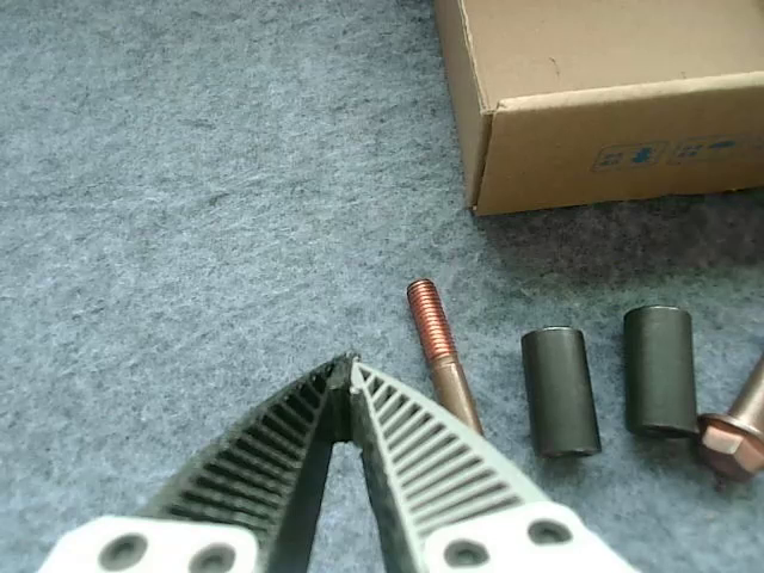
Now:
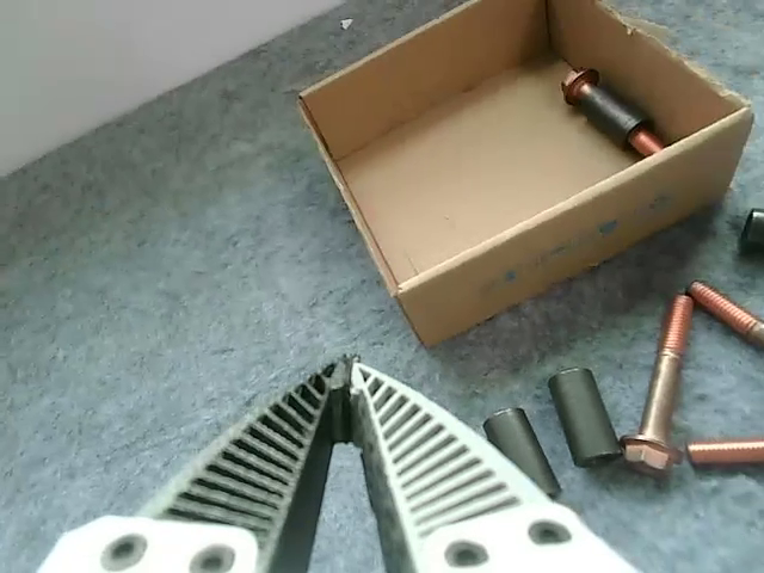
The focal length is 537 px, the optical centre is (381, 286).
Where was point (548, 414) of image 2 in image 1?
[605, 353]
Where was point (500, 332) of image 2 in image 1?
[577, 229]
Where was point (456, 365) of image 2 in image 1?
[505, 251]
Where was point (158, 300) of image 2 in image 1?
[131, 29]
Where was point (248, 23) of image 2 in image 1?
out of view
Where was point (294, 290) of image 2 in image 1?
[318, 81]
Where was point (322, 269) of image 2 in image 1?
[365, 67]
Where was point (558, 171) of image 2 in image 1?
[721, 55]
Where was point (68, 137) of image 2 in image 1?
out of view
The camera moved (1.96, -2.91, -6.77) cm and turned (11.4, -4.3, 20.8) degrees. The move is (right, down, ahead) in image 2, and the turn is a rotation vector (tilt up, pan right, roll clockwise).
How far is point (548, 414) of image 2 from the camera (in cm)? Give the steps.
Same point in image 1: (605, 353)
Lens distortion: small
Corrected for the turn = (605, 353) rotated by (-11.4, 4.3, -20.8) degrees = (691, 369)
Parallax in x = 691 - 548 = 143 px
Pixels from centre = 691 - 381 = 310 px
Depth = (focal length * move right - pixels from centre * move ahead) / parallax = (537 * 1.96 - 310 * (-6.77)) / 143 = (1052.52 - (-2098.7)) / 143 = 3151.22 / 143 = 22.0 cm
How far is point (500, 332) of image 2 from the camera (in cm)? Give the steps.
Same point in image 1: (577, 229)
Lens distortion: small
Corrected for the turn = (577, 229) rotated by (-11.4, 4.3, -20.8) degrees = (605, 259)
Parallax in x = 605 - 500 = 105 px
Pixels from centre = 605 - 381 = 224 px
Depth = (focal length * move right - pixels from centre * move ahead) / parallax = (537 * 1.96 - 224 * (-6.77)) / 105 = (1052.52 - (-1516.48)) / 105 = 2569 / 105 = 24.5 cm
